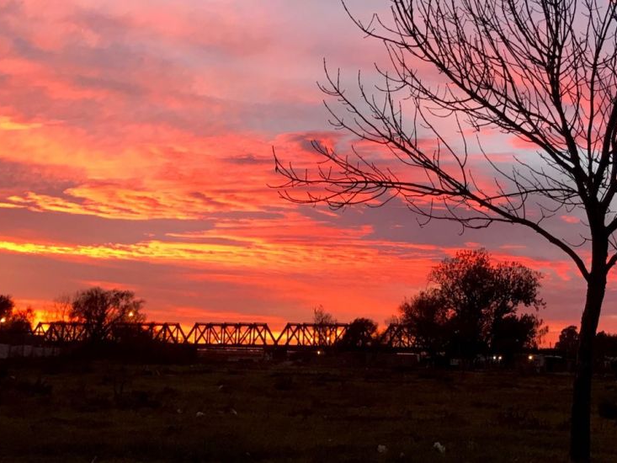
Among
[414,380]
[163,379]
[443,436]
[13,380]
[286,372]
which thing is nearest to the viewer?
[443,436]

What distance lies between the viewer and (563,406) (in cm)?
2849

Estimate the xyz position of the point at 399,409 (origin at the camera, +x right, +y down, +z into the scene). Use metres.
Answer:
(2.95, 5.78, 24.28)

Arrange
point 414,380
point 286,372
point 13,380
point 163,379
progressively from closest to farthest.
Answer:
point 13,380 → point 163,379 → point 414,380 → point 286,372

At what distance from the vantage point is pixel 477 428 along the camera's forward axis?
19.6 meters

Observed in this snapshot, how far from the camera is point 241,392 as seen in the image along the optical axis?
30.4m

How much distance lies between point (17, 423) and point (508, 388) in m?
28.9

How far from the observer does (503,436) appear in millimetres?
17884

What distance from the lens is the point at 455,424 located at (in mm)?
20191

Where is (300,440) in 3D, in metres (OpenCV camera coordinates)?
(-0.18, 4.56, 16.28)

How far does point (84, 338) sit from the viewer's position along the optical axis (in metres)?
76.6

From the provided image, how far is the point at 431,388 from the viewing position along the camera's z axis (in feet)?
125

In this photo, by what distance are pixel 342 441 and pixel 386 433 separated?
5.74 ft

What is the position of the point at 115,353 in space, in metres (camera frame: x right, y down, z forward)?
(-17.88, 11.36, 69.16)

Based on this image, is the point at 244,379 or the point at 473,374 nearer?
the point at 244,379

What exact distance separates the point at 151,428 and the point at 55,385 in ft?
53.1

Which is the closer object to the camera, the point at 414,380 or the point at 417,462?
the point at 417,462

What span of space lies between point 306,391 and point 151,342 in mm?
49695

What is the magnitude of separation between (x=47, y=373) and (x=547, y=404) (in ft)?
92.4

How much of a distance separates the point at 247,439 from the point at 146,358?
185 ft

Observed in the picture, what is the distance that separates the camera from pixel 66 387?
31009mm

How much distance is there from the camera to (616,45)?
12003 millimetres

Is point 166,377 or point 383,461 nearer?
point 383,461
